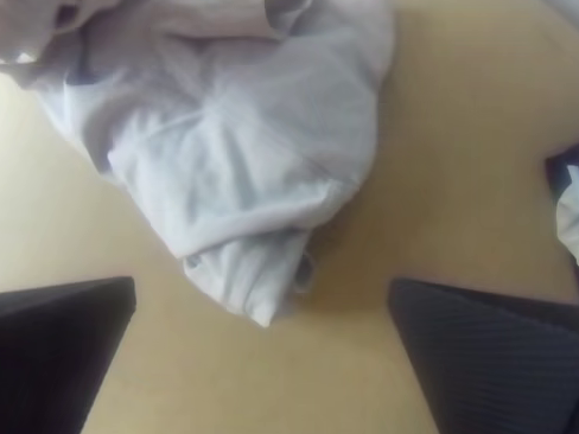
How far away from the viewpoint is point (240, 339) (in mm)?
285

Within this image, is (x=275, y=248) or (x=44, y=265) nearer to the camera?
(x=275, y=248)

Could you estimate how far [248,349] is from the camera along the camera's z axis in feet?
0.934

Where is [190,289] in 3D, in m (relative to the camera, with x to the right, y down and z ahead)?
(-0.072, 0.054, 0.289)

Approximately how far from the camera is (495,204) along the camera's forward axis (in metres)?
0.292

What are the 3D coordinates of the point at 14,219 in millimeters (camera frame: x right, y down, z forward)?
(-236, 7, 295)

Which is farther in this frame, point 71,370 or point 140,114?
point 140,114

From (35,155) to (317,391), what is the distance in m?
0.301

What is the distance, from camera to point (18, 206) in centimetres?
29.6

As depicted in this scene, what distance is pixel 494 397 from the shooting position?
0.065m

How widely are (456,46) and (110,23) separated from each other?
0.919 ft

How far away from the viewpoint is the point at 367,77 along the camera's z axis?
0.277 meters

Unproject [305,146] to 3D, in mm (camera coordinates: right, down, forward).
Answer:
(10, -42, 239)

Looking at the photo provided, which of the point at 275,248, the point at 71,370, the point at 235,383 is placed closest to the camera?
the point at 71,370

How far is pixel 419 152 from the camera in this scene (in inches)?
11.66

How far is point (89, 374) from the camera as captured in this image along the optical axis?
3.07 inches

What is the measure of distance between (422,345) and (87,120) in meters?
0.258

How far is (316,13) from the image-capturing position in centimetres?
28.0

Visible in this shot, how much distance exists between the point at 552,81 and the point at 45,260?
0.469 m

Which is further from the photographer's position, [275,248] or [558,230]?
[558,230]

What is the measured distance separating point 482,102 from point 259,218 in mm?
212

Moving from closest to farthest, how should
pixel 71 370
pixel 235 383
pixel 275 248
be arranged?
pixel 71 370 < pixel 275 248 < pixel 235 383

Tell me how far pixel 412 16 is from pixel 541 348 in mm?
325
